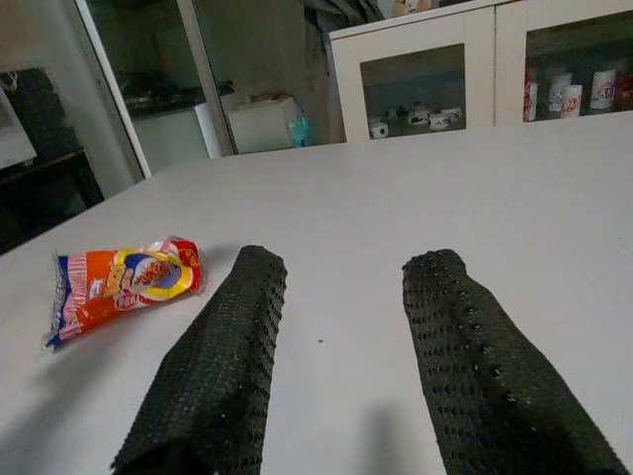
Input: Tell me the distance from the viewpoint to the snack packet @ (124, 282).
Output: 0.334 metres.
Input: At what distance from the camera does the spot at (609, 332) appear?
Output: 0.201 metres.
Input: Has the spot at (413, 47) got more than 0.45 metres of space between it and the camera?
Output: Yes.
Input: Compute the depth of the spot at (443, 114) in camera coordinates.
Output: 0.976 metres.
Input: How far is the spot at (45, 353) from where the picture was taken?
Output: 0.291 metres.
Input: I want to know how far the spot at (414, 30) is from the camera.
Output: 0.877 metres.
